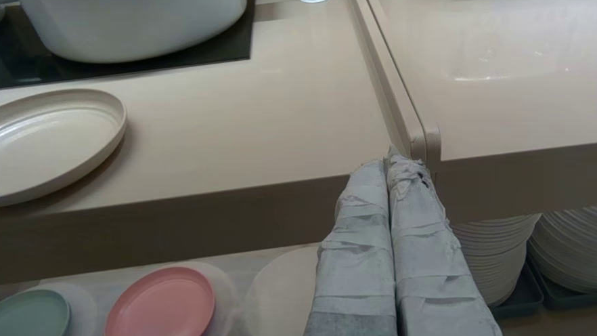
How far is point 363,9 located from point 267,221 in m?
0.37

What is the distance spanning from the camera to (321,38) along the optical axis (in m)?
0.63

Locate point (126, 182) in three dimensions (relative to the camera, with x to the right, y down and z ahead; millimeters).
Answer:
(-162, 14, 434)

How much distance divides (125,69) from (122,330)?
17.46 inches

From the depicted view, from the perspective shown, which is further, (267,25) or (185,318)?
(185,318)

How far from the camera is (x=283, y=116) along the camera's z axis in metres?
0.48

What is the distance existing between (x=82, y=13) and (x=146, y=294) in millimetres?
488

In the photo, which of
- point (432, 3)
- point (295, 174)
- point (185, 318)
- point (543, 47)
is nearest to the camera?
point (295, 174)

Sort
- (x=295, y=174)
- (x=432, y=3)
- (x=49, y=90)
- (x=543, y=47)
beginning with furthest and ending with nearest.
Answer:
(x=432, y=3)
(x=49, y=90)
(x=543, y=47)
(x=295, y=174)

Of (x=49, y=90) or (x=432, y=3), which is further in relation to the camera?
(x=432, y=3)

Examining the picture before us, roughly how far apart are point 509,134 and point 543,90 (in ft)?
0.33

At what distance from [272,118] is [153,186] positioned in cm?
14.3

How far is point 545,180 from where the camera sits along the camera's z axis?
40.6 cm

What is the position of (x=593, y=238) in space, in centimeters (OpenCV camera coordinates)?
(49.4, 11.7, 66.5)

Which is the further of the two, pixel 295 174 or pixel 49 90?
pixel 49 90

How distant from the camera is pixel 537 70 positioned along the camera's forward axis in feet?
1.62

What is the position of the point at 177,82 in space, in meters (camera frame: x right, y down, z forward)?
(-0.153, -0.108, 0.582)

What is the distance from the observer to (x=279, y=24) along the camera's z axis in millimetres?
687

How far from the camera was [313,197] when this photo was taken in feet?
1.34

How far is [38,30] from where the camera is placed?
64.4 centimetres

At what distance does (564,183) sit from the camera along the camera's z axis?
409 mm

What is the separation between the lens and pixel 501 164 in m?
0.39

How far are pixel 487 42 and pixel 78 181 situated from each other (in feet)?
1.68
